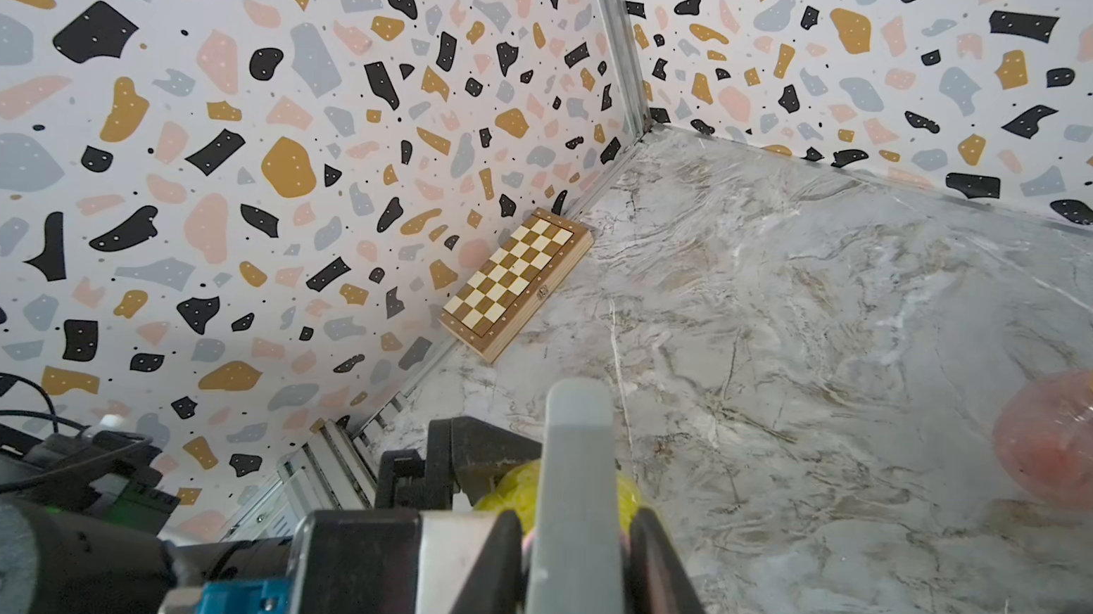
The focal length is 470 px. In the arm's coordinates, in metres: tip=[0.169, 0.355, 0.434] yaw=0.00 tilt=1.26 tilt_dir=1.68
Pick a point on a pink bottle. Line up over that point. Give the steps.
Pink bottle: pixel (1081, 425)
Where the gripper would land: (579, 535)
Offset right in the image ~ 0.277 m
Offset up in the image ~ 0.138 m
Image right, in the arm's axes = (cos(yaw), sin(yaw)) = (cos(0.00), sin(0.00)) = (1.000, 0.000)
Image up, in the arm's axes = (-sin(yaw), cos(yaw)) = (0.000, 1.000)
Move = offset right * image right + offset up * image up = 0.277 * (1.000, 0.000) + 0.138 * (0.000, 1.000) = (0.277, 0.138) m
New position = tip + move = (0.169, 0.355) + (0.277, 0.138) = (0.446, 0.493) m
Distance to move = sqrt(0.277**2 + 0.138**2) = 0.309 m
Lined up to begin with (within 0.02 m)? 0.309 >= 0.02, so no
